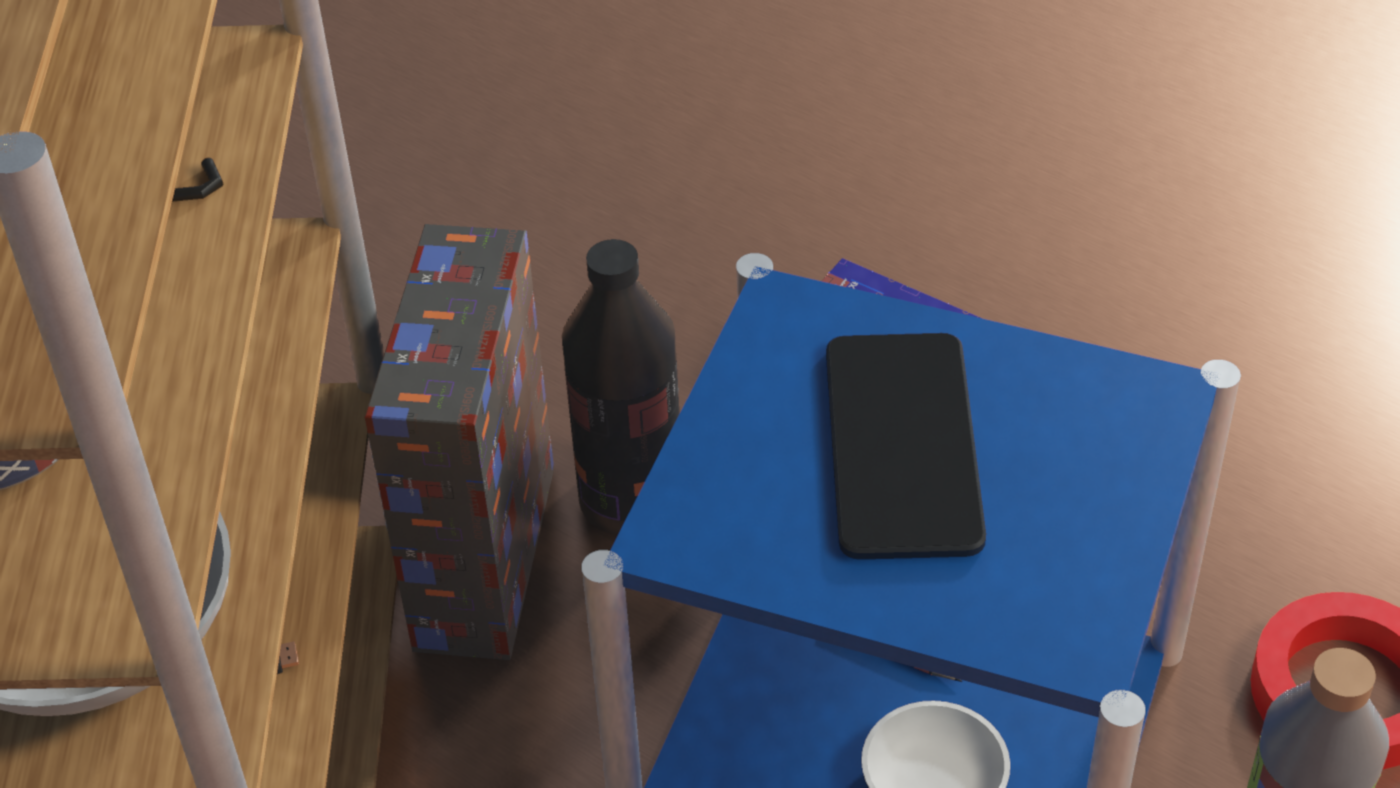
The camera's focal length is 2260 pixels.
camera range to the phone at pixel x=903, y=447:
1.14 m.
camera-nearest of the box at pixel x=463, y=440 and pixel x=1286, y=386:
The box at pixel x=463, y=440.
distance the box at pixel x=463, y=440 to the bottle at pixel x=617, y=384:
0.14 m.
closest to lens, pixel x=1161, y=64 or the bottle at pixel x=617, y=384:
The bottle at pixel x=617, y=384.
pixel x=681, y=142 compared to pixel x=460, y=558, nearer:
Pixel x=460, y=558.
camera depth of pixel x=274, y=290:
1.20 m.
